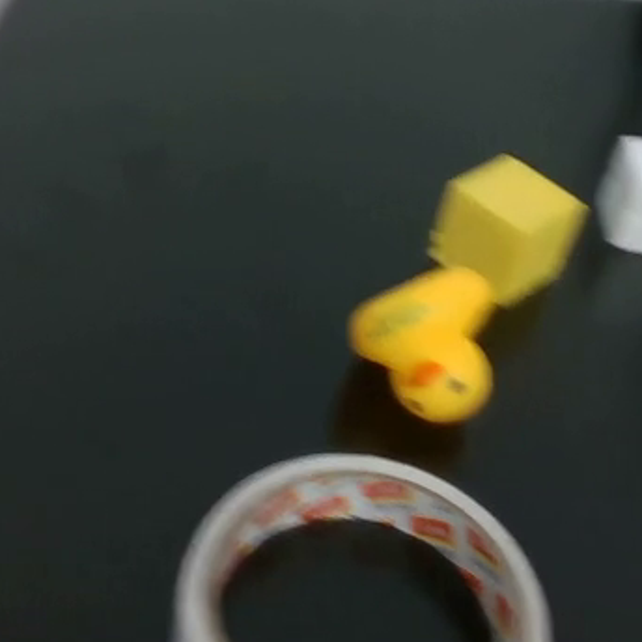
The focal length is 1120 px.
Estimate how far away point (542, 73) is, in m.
0.592
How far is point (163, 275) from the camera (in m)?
0.413
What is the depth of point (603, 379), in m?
0.408
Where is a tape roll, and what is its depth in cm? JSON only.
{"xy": [318, 488], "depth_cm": 33.4}
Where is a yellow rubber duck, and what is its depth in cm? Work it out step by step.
Position in the image: (417, 329)
Edge pixels: (421, 277), (421, 417)
Span in pixels = 417 - 277 = 140 px
True span ~ 4.8 cm
Distance = focal length * true span / span in pixels = 1120 * 4.8 / 140 = 38.4 cm
